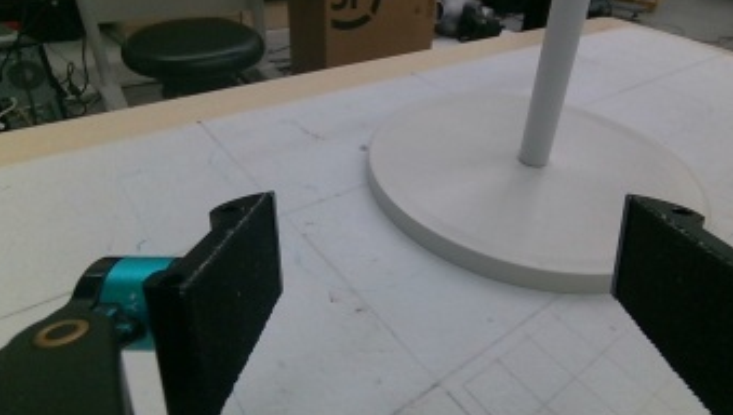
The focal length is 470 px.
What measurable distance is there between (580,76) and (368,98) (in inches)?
9.81

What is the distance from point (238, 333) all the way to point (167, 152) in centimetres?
27.1

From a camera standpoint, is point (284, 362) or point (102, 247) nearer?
point (284, 362)

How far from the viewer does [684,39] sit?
655mm

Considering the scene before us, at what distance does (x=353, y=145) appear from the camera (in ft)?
1.12

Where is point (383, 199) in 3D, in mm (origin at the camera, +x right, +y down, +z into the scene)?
(11, -4, 272)

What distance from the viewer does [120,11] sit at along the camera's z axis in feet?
4.98

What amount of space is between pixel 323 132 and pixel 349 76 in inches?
4.75

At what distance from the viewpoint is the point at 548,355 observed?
19.2 centimetres

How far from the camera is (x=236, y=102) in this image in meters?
0.40

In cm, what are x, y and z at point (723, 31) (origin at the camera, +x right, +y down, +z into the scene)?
(227.7, -112.6, 278.6)

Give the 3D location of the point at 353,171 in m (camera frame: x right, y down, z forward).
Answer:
(-0.008, -0.024, 0.310)

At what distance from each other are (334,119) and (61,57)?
1939mm

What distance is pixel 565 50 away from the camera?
0.26 meters

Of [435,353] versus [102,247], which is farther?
[102,247]

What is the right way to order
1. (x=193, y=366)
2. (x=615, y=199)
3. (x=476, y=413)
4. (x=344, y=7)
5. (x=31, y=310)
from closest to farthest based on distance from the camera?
(x=193, y=366), (x=476, y=413), (x=31, y=310), (x=615, y=199), (x=344, y=7)

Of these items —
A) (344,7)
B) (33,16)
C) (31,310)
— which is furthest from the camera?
(33,16)

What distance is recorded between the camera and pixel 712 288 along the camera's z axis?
2.85 inches

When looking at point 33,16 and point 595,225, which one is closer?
point 595,225

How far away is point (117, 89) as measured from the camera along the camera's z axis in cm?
159.1

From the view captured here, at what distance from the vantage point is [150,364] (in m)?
0.19

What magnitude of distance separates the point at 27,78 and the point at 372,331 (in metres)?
1.58

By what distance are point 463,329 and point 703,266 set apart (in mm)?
137
